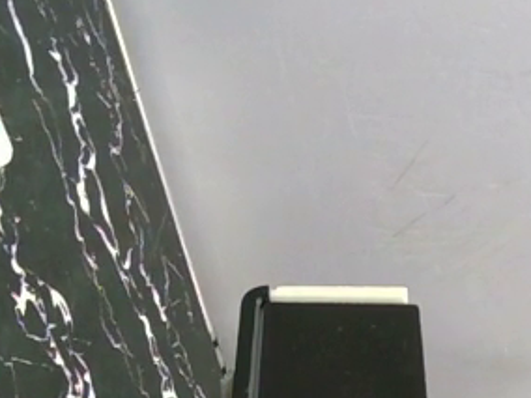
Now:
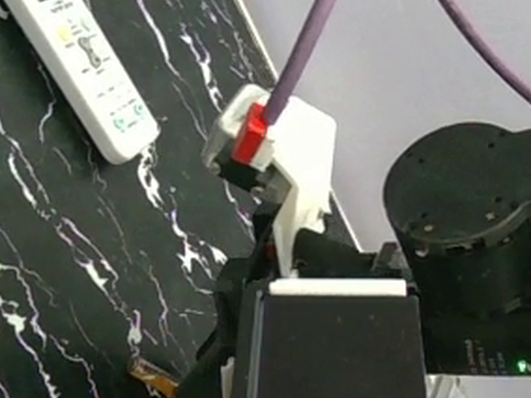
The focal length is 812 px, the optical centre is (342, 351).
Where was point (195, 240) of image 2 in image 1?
[34, 279]
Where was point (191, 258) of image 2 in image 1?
[26, 300]
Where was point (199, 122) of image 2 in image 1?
[56, 148]
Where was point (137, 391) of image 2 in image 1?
out of view
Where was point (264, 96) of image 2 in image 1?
moved
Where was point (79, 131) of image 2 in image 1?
out of view
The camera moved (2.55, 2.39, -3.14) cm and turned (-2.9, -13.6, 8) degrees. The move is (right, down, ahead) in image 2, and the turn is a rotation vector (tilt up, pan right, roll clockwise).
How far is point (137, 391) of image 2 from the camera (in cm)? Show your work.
In image 1: out of view, so can't triangulate
Estimated depth ≈ 43.7 cm
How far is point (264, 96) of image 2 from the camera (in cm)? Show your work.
In image 1: it moved, so can't triangulate
Estimated depth ≈ 34.9 cm
